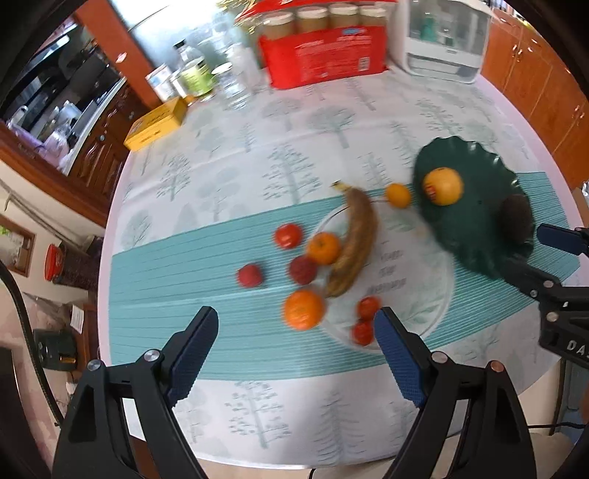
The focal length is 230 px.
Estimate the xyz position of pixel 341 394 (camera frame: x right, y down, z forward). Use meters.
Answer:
(0.058, 0.174, 0.228)

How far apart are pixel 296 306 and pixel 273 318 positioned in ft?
0.17

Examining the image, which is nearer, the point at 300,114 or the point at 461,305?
the point at 461,305

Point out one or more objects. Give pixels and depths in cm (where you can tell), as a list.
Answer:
- dark green wavy plate [475,228]: 24.7 cm
- brown banana [355,240]: 25.4 cm
- dark avocado [517,217]

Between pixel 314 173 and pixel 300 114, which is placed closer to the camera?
pixel 314 173

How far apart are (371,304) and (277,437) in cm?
21.4

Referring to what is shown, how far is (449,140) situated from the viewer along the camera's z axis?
0.921 feet

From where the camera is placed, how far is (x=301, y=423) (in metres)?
0.22

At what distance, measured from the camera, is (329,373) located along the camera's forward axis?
0.24 metres

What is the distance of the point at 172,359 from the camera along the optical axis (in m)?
0.07

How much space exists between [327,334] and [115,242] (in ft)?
1.53

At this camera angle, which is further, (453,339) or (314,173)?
(314,173)

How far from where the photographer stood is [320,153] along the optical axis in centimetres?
34.4

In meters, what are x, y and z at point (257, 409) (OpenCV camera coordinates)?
(-0.046, 0.207, 0.238)

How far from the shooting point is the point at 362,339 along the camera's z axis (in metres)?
0.23

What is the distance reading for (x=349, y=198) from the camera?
0.919 feet

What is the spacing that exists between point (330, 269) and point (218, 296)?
0.514 feet

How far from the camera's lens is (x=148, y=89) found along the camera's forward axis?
450 mm
